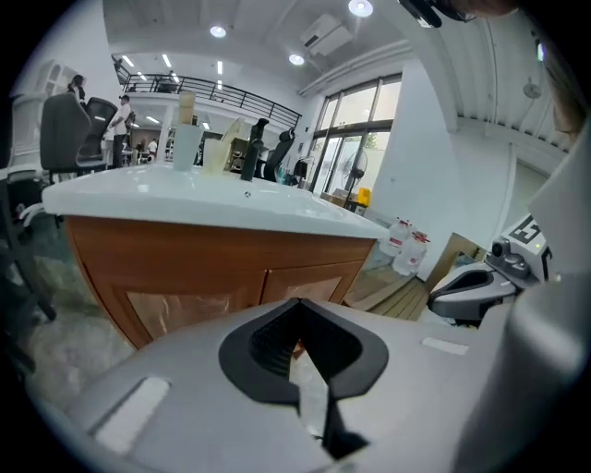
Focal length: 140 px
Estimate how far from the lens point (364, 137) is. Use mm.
2976 millimeters

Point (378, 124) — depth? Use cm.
259.4 centimeters

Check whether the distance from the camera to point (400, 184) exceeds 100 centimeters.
Yes

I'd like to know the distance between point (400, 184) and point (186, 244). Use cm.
300.6 centimeters

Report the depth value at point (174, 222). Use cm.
11.1 centimeters

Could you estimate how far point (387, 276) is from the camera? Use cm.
133.9 centimeters

